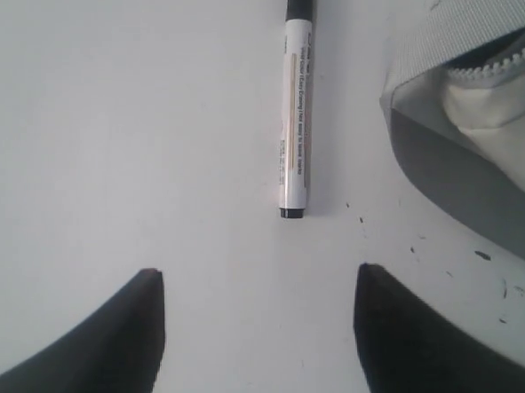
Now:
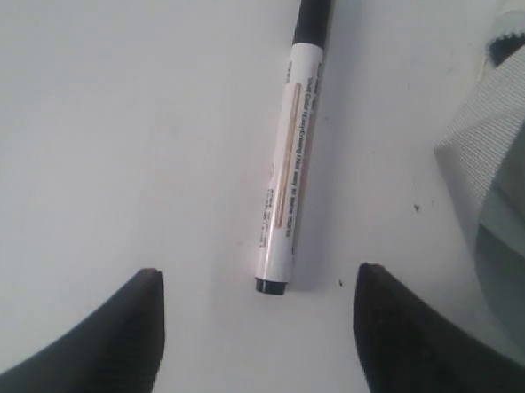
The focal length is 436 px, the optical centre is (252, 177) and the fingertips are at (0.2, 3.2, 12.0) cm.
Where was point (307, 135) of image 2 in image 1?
[306, 93]
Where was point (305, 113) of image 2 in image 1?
[301, 77]
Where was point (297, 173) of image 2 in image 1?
[301, 125]
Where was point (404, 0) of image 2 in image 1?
out of view
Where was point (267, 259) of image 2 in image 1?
[286, 193]
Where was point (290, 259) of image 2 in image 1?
[304, 191]
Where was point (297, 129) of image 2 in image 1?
[296, 91]
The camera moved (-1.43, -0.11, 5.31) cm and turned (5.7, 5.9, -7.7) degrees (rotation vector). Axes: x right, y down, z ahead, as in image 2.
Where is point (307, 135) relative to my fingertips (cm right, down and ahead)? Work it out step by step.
Match in image 1: (306, 93)
Lens distortion: small
With the camera's turn undone = (306, 93) rotated by (-5.7, -5.9, 7.7) degrees = (268, 143)
Shift in x = 268 − 307 = -39 px
Pixels from centre = 268 − 252 = 16 px
Depth = (focal length × move right − pixels from centre × move ahead) ÷ shift = (436 × (-1.43) − 16 × 5.31) ÷ (-39) = (-623.48 − 84.96) ÷ (-39) = -708.44 ÷ (-39) = 18.2 cm
Right of the camera = (x − centre x) × depth ÷ focal length = (307 − 252) × 18.2 ÷ 436 = 2.3 cm
Down from the camera = (y − centre y) × depth ÷ focal length = (135 − 177) × 18.2 ÷ 436 = -1.8 cm
From the fingertips = (right, down, depth) − fingertips = (2.3, -1.8, 18.2) − (0.2, 3.2, 12.0) = (2.1, -5.0, 6.2) cm
Between the fingers? no
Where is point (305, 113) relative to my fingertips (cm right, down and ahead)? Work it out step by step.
Match in image 1: (301, 77)
Lens distortion: small
With the camera's turn undone = (301, 77) rotated by (-5.7, -5.9, 7.7) degrees = (265, 127)
Shift in x = 265 − 305 = -40 px
Pixels from centre = 265 − 252 = 13 px
Depth = (focal length × move right − pixels from centre × move ahead) ÷ shift = (436 × (-1.43) − 13 × 5.31) ÷ (-40) = (-623.48 − 69.03) ÷ (-40) = -692.51 ÷ (-40) = 17.3 cm
Right of the camera = (x − centre x) × depth ÷ focal length = (305 − 252) × 17.3 ÷ 436 = 2.1 cm
Down from the camera = (y − centre y) × depth ÷ focal length = (113 − 177) × 17.3 ÷ 436 = -2.5 cm
From the fingertips = (right, down, depth) − fingertips = (2.1, -2.5, 17.3) − (0.2, 3.2, 12.0) = (1.9, -5.7, 5.3) cm
Between the fingers? no
